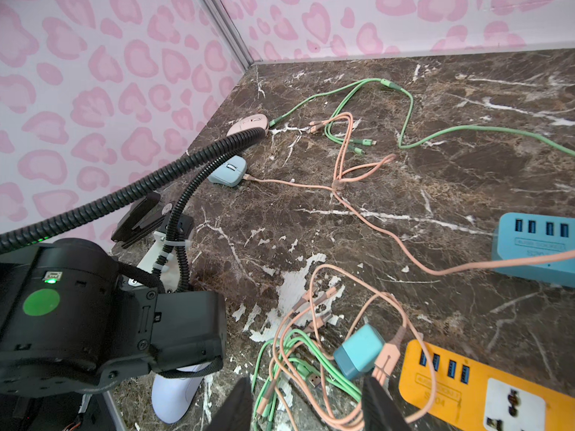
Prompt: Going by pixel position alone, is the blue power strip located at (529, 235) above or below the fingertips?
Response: above

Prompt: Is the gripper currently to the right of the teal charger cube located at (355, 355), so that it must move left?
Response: no

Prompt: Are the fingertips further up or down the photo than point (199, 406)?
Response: up

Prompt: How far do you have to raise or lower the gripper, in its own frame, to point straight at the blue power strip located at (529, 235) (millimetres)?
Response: 26 millimetres down

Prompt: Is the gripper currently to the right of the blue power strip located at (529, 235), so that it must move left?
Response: no

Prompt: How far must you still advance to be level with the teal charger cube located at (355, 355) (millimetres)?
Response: 95 millimetres

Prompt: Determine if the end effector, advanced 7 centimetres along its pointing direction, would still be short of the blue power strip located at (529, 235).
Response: yes

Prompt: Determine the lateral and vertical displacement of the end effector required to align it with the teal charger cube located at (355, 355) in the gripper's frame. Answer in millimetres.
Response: 47 millimetres to the right and 123 millimetres down

